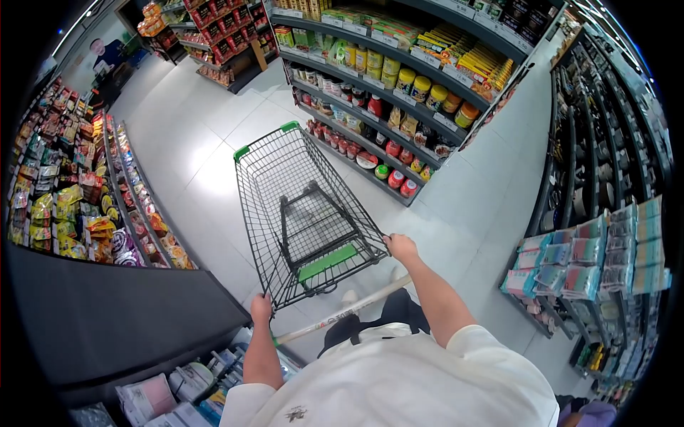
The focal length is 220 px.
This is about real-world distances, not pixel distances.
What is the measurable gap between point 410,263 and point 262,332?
445 mm

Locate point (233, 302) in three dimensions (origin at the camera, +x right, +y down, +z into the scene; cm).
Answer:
(-79.8, 61.5, 136.4)

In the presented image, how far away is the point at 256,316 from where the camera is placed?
575mm

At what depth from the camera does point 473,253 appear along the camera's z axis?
156.6 centimetres

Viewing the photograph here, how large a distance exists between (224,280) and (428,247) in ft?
5.328

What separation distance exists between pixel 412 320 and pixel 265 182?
1.050 metres

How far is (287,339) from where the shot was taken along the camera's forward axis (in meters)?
0.590

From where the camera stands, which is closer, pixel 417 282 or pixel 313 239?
pixel 417 282

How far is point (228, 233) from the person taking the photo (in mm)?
1541

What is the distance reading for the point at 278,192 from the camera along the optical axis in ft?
3.978

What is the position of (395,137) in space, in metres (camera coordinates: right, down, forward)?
(0.262, -0.400, 1.042)

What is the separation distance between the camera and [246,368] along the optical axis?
0.353 m

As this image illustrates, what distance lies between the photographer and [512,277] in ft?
3.981

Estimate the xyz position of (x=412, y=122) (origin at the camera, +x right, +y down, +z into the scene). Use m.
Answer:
(0.306, -0.425, 0.886)

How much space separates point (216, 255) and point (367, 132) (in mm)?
1419

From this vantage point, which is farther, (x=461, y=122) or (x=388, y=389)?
(x=461, y=122)

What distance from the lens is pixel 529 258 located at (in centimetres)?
115.8

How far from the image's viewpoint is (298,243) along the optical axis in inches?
46.43

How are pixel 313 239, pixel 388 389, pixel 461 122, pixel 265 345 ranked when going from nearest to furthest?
pixel 388 389 < pixel 265 345 < pixel 461 122 < pixel 313 239

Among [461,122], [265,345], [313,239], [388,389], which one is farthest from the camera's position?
[313,239]

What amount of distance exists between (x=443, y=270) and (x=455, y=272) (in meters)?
0.108

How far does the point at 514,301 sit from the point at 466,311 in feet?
5.289
